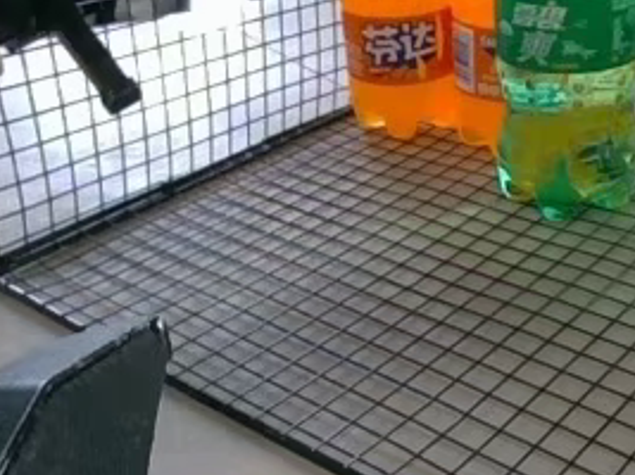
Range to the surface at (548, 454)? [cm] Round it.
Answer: 26 centimetres
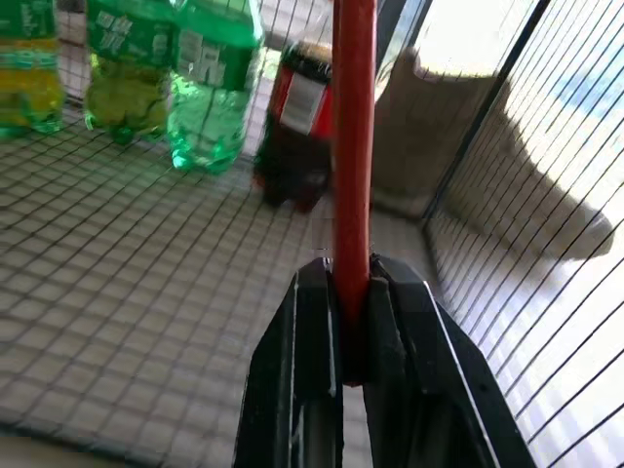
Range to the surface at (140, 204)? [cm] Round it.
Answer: 25 centimetres
